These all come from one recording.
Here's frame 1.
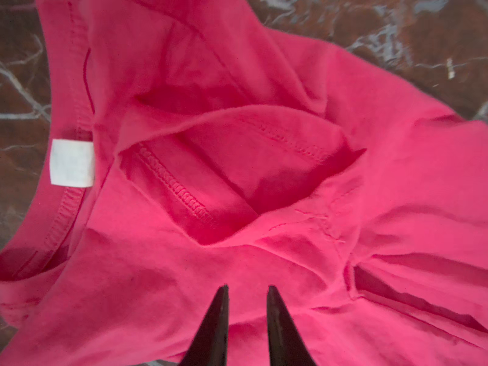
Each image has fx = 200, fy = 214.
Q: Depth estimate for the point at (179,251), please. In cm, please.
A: 13.8
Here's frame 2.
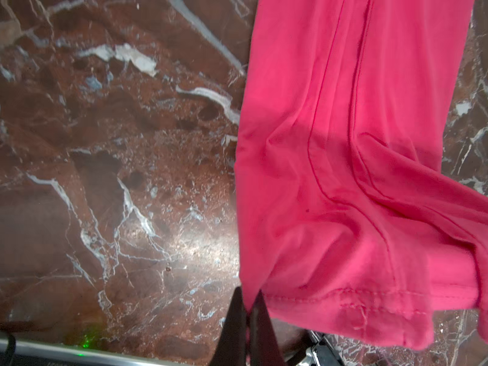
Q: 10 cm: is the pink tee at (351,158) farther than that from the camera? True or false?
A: True
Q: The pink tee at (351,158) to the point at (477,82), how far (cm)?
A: 18.6
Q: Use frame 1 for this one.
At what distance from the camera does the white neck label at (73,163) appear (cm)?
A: 12.4
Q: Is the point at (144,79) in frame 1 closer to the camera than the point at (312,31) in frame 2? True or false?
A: True
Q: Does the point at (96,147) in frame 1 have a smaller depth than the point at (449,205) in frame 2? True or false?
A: True
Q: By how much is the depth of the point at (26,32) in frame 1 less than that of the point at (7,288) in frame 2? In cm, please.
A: 5.1
